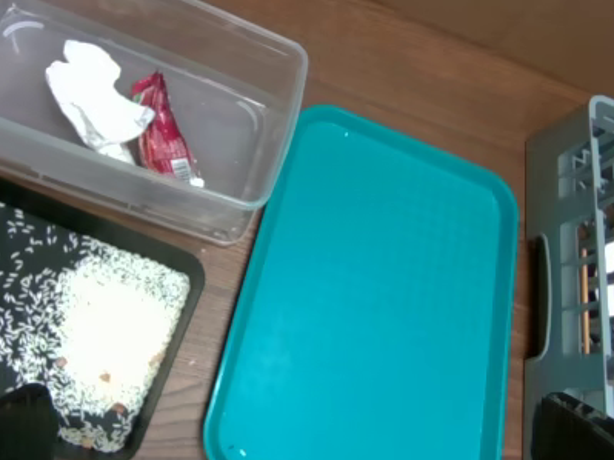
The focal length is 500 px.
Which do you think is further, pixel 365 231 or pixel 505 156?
pixel 505 156

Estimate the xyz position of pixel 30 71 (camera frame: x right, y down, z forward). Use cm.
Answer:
(-27.5, -15.7, 48.9)

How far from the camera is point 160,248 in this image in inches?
18.75

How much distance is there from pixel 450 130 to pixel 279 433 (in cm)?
43.2

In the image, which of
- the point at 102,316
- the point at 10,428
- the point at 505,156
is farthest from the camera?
the point at 505,156

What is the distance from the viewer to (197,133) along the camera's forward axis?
1.741 feet

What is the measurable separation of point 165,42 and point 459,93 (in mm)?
391

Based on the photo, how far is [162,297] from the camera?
46.3 cm

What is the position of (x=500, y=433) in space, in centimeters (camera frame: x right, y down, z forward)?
(20.2, 21.2, 52.1)

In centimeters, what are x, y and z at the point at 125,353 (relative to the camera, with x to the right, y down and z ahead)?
(-16.0, 10.9, 43.6)

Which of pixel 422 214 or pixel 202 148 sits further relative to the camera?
pixel 422 214

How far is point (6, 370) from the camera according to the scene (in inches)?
15.82

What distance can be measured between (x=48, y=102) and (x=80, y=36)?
0.285 feet

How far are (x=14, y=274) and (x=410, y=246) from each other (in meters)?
0.401

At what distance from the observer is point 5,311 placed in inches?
16.34

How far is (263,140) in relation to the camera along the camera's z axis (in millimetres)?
546

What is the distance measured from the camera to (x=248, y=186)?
525 millimetres

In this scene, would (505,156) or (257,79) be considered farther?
(505,156)

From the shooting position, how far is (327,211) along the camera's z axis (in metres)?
0.554

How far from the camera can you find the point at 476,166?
24.65 inches

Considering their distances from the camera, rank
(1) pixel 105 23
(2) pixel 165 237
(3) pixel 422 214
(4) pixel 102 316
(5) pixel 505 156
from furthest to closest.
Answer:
1. (5) pixel 505 156
2. (3) pixel 422 214
3. (1) pixel 105 23
4. (2) pixel 165 237
5. (4) pixel 102 316

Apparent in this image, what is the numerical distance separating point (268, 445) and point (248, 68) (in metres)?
0.376

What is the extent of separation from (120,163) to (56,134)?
135 mm
